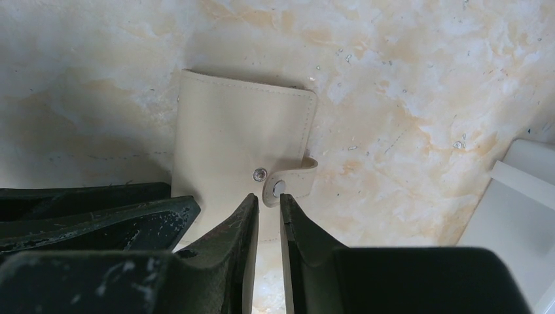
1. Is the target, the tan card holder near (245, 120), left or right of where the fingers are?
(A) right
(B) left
B
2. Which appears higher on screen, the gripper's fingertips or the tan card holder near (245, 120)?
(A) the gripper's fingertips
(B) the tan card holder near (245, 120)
B
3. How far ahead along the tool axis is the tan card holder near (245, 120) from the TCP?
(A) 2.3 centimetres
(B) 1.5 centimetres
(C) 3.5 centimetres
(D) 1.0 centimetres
C
